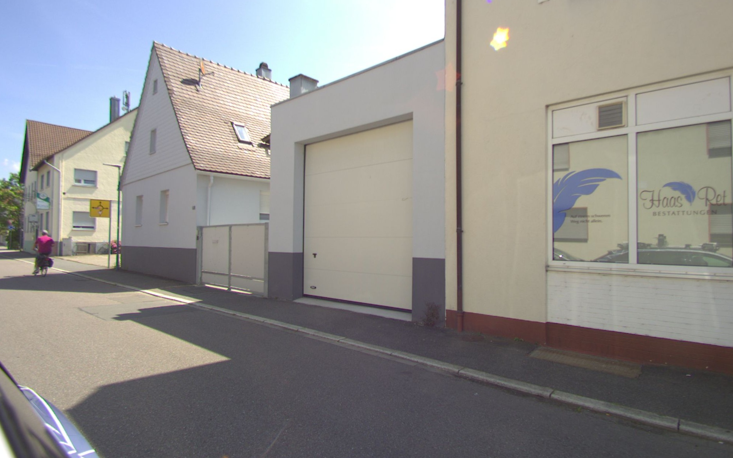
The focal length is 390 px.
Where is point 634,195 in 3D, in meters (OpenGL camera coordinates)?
(3.34, 0.40, -4.85)

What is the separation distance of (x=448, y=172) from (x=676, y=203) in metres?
3.01

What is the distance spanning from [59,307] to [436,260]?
870 centimetres

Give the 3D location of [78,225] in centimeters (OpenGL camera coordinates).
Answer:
(-2451, 32, -3236)

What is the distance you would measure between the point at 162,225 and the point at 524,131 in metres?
13.9

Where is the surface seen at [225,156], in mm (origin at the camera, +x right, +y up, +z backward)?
(-5173, 2585, -14007)

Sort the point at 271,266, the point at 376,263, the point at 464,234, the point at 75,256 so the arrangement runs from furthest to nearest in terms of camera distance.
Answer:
the point at 75,256 → the point at 271,266 → the point at 376,263 → the point at 464,234

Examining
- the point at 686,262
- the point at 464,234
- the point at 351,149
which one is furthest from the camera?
the point at 351,149

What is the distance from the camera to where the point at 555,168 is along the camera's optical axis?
17.9ft

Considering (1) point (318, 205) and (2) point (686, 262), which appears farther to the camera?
(1) point (318, 205)

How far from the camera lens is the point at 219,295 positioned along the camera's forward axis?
35.9 feet

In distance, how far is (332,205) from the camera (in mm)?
8662

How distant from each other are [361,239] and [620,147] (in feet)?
15.6

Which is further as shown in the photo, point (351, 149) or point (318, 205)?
point (318, 205)

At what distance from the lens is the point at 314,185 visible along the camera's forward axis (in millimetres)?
9104

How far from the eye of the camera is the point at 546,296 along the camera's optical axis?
5.36m

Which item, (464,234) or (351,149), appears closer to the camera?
(464,234)

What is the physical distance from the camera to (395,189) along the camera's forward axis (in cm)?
756

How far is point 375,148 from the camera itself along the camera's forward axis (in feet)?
26.2

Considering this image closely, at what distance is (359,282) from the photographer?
26.6 ft

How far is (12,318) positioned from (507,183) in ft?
30.6

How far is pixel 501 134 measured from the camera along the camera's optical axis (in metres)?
5.89

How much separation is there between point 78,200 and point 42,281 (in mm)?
21140
